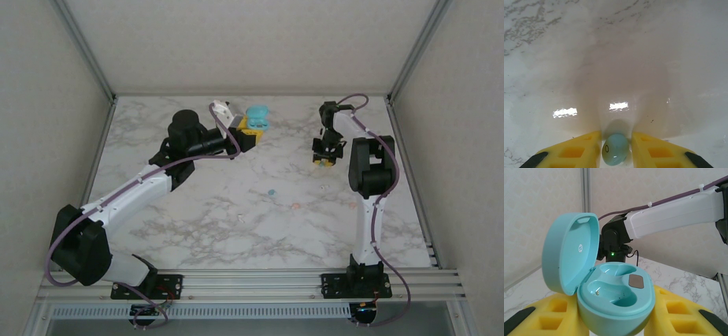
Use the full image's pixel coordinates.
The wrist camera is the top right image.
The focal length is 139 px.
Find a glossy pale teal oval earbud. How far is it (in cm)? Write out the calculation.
Pixel: (615, 148)
Edges: (603, 144), (626, 155)
Apparent size = sqrt((626 - 603)**2 + (155 - 144)**2) = 25 px
Physical size ~ 1.6 cm
Distance from the camera = focal length * physical size / apparent size = 139 * 1.6 / 25 = 8.9 cm
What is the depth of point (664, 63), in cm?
6.6
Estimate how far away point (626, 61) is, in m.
0.07
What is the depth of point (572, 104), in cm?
8.1
